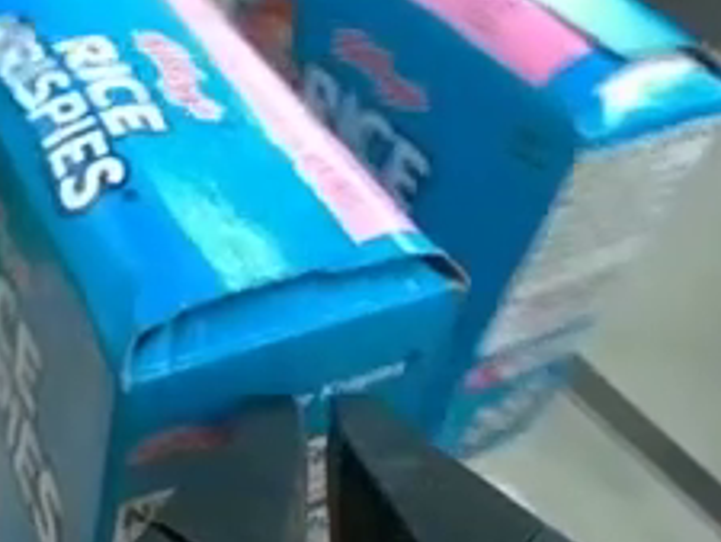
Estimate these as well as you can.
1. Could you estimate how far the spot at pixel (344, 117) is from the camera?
It's roughly 173mm from the lens.
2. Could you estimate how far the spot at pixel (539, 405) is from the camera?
It's roughly 204mm from the lens.
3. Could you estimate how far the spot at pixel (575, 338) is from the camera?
It's roughly 187mm from the lens.
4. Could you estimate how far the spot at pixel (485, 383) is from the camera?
It's roughly 178mm from the lens.
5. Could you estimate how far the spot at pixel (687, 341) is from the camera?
It's roughly 1892mm from the lens.
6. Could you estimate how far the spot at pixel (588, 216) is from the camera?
It's roughly 157mm from the lens.
